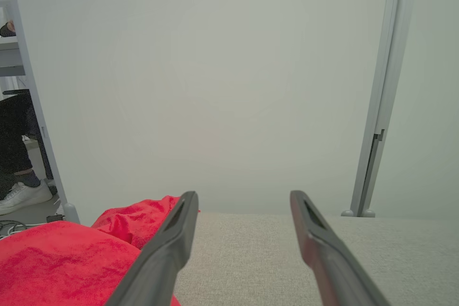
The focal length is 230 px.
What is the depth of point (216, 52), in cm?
59.3
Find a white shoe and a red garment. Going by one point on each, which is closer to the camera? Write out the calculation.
White shoe: pixel (24, 196), depth ≈ 120.9 cm
Red garment: pixel (33, 286), depth ≈ 23.2 cm
Depths: 23.2 < 120.9
Closer: red garment
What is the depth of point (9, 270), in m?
0.229
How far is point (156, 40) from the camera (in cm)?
58.5
